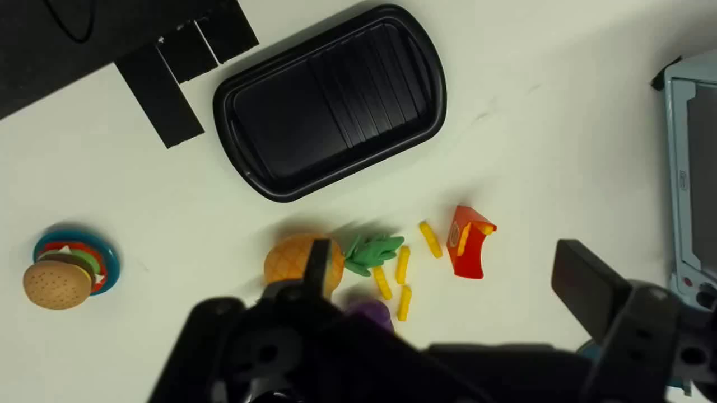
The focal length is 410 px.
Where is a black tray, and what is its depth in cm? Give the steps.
Location: (334, 105)
Endpoints: (227, 155), (437, 56)
Apparent span = √((437 - 227)² + (155 - 56)²) = 232 px
Actual span ≈ 26.2 cm
Depth = focal length · actual span / apparent span = 410 · 26.2 / 232 = 46.3 cm
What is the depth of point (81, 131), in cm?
47.4
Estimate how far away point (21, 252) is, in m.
0.522
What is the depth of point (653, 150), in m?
0.533
